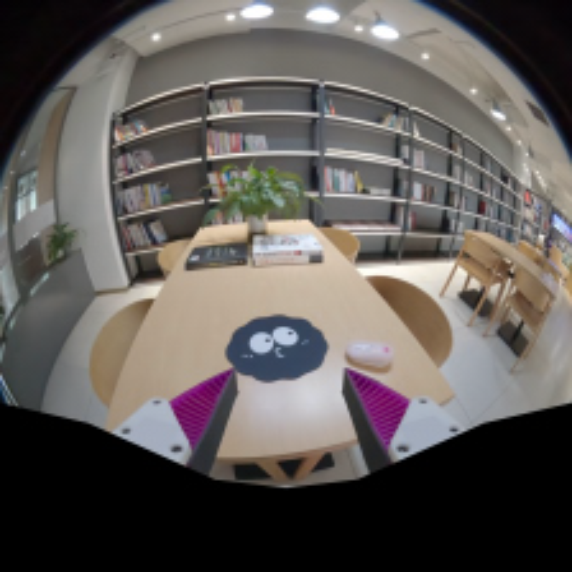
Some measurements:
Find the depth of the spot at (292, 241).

Around 0.91 m.

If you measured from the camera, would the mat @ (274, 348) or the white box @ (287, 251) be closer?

The mat.

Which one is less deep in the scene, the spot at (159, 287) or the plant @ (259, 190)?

The plant @ (259, 190).

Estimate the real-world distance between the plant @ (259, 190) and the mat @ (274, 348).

Around 0.70 m.

